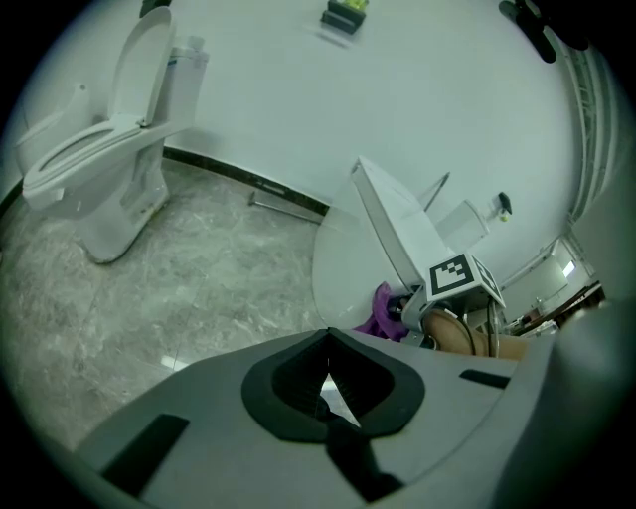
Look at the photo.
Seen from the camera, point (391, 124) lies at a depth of 64 centimeters.
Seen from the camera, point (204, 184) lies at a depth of 73 centimeters.
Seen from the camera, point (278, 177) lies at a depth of 90 centimeters.
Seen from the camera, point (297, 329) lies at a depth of 56 centimeters.
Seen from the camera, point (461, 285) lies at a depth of 13 centimeters.
